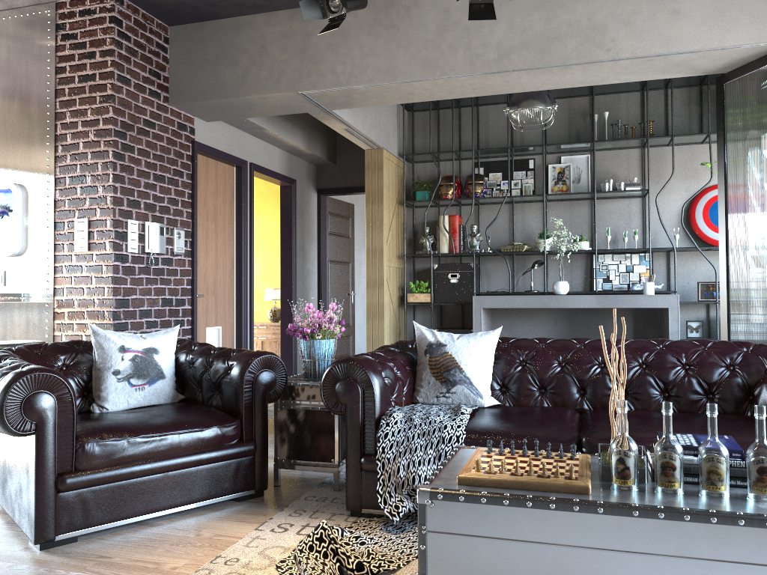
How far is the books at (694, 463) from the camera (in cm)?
231.9
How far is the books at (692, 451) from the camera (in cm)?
233.1
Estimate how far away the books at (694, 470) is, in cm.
232.9
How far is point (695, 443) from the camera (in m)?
2.317
